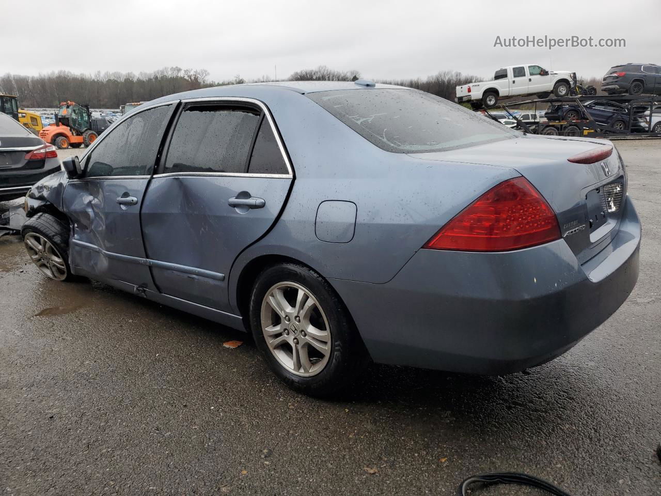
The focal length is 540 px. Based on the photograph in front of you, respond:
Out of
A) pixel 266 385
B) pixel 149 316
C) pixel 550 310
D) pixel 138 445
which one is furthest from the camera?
pixel 149 316

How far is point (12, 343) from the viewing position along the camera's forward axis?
11.6 feet

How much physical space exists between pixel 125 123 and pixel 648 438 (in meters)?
3.59

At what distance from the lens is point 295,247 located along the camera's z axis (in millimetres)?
2434

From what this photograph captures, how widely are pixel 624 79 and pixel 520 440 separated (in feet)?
88.6

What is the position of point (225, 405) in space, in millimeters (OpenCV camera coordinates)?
(-520, 782, 2678)

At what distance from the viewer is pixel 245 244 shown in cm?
269

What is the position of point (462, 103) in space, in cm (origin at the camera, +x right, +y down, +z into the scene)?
(727, -799, 2967)

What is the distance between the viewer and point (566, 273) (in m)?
2.04

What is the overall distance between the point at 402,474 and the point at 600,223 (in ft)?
4.58

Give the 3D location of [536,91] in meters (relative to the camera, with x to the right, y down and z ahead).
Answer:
(10.64, -8.09, 27.77)

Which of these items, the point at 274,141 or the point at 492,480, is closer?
the point at 492,480

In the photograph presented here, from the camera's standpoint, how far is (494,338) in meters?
2.02

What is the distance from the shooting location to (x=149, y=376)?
3.00 metres

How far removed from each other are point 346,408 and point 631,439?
48.7 inches

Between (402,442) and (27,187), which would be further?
(27,187)

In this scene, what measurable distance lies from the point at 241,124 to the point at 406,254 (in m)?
1.33

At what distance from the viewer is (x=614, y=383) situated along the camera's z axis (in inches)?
109

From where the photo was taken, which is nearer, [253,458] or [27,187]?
[253,458]

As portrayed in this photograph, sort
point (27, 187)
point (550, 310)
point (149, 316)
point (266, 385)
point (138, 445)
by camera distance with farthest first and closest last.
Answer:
point (27, 187)
point (149, 316)
point (266, 385)
point (138, 445)
point (550, 310)

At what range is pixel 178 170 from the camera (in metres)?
3.17

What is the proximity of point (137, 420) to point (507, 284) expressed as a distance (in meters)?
1.81

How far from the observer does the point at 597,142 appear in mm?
2770
